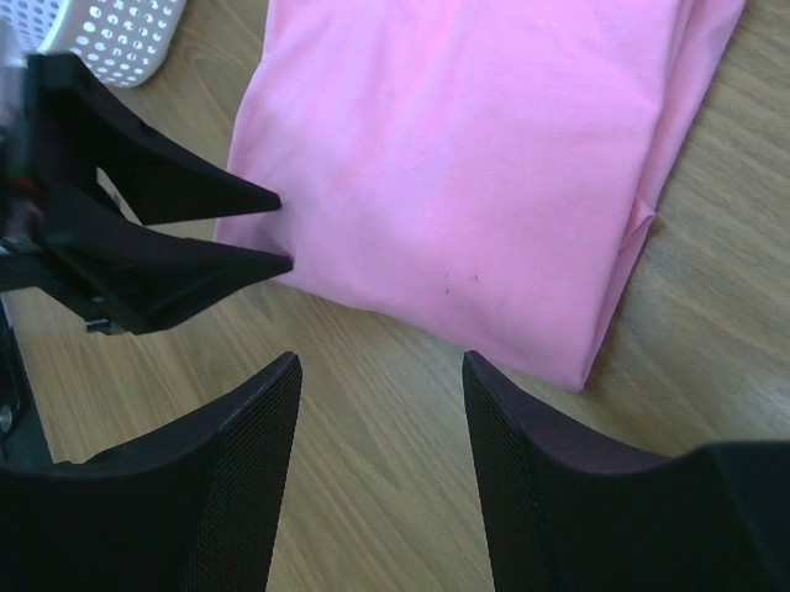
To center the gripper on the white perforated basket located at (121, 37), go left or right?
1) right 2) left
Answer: 2) left
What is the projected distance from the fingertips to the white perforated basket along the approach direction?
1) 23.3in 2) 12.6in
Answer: 2) 12.6in
